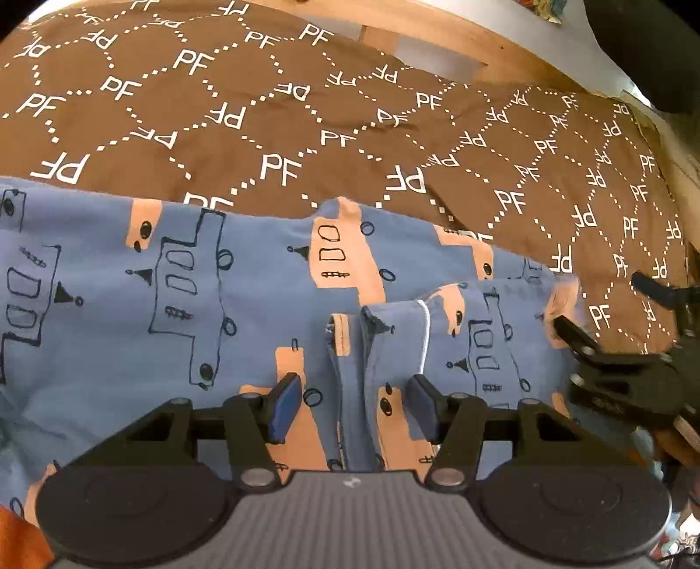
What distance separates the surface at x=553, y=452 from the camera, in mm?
61

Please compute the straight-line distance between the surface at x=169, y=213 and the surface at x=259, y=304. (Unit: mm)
71

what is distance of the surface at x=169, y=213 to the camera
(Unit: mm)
148

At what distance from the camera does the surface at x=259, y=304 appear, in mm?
173

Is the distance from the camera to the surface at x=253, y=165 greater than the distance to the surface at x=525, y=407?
yes

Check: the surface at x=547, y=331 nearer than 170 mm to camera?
no

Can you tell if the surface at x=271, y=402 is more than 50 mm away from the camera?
yes

